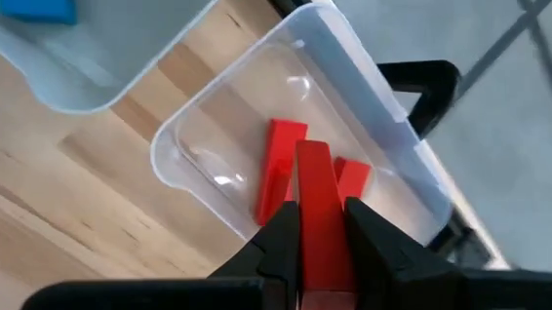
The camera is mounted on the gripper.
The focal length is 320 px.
Input: Which sits closer to the camera, the spot at pixel [347, 177] or the red bar at [318, 221], in this frame?
Output: The red bar at [318, 221]
Input: The spot at pixel [169, 227] is how far from the camera (mm)? Roughly is fine.
Output: About 257 millimeters
Input: depth of the spot at pixel [242, 58]
(Unit: mm) Roughly is fine.
Output: About 247 millimeters
Input: Along the viewing direction, how far away is the spot at pixel [8, 2] (mm)? Roughly is fine.
Output: About 179 millimeters
Input: Depth to the spot at pixel [277, 149], please. (Unit: mm) Roughly is fine.
Output: About 256 millimeters
